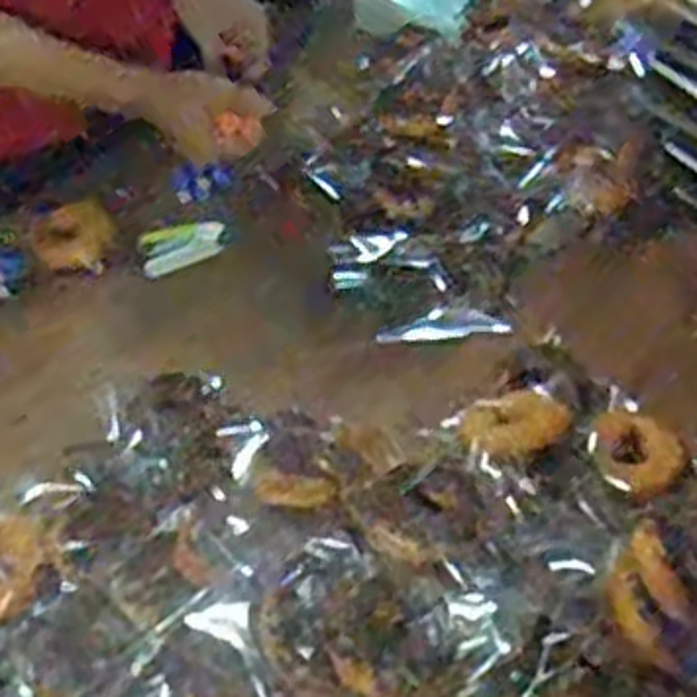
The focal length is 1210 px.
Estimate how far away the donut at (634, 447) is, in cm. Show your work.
Edge pixels: (590, 452), (689, 452)
Physical size: about 7.8 cm
Apparent size = 689 - 590 = 99 px
Distance from the camera = focal length * physical size / apparent size = 1210 * 7.8 / 99 = 95.3 cm
